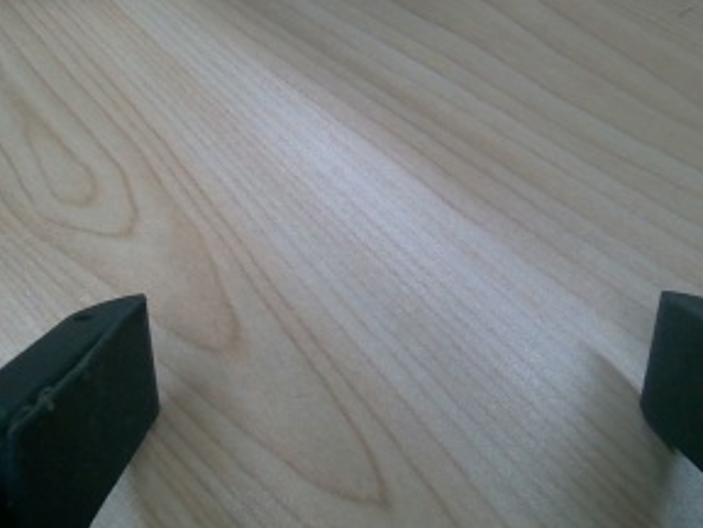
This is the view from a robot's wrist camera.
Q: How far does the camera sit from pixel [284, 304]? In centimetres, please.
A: 12.3 cm
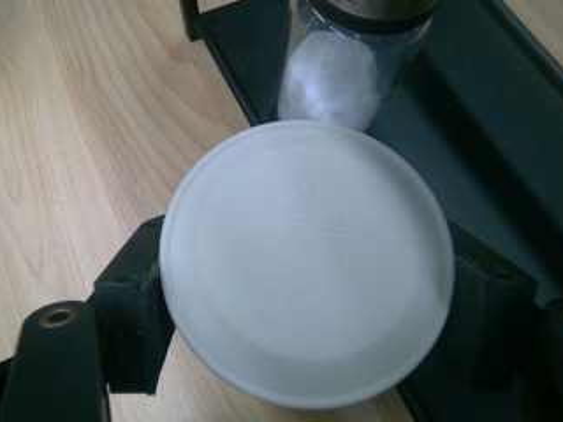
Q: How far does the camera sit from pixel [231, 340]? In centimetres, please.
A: 6.9 cm
